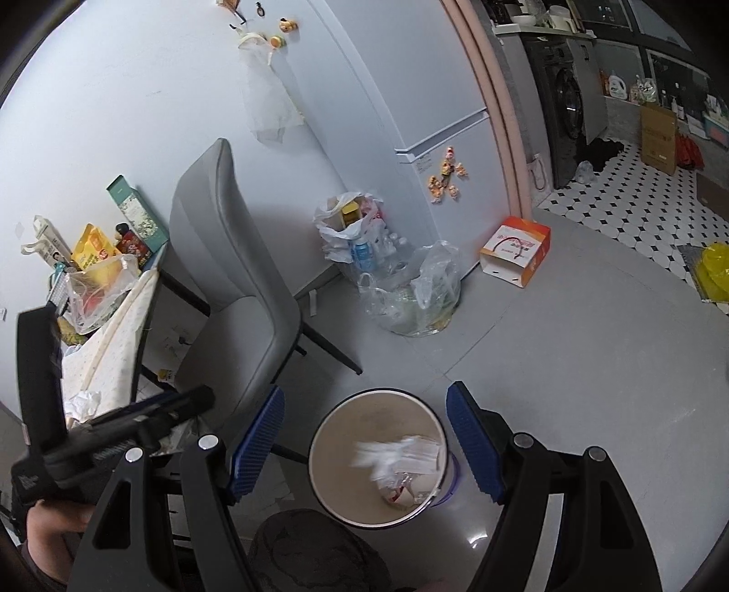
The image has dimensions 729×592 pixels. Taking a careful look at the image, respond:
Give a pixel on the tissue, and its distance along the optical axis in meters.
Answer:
(394, 455), 0.576 meters

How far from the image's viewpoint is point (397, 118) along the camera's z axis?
2.001 feet

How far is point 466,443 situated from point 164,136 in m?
1.240

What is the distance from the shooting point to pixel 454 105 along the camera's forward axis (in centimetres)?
66.7

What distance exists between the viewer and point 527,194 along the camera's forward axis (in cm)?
92.3

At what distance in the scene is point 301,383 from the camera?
3.609 ft

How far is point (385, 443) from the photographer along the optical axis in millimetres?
595

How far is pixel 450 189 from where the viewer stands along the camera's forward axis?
0.810m

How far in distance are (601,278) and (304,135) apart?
1322 mm

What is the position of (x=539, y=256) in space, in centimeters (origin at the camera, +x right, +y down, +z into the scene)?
(66.5, -21.4, 89.9)

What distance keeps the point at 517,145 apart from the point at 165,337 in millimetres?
1697

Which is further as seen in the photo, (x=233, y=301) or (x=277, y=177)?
(x=277, y=177)

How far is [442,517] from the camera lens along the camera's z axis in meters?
0.582

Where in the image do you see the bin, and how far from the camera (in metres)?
[336, 448], 0.492 metres

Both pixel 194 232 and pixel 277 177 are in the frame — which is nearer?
pixel 194 232

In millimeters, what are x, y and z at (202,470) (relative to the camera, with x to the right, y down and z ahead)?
(-46, 45, 61)

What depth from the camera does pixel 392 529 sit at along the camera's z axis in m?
0.609

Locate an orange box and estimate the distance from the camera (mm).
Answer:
(517, 250), 897 mm

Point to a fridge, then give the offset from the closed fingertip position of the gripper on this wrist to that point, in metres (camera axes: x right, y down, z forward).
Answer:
(433, 91), offset (0.199, -0.681, 0.482)

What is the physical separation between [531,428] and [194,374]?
0.999 meters

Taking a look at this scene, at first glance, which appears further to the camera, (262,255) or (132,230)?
(132,230)
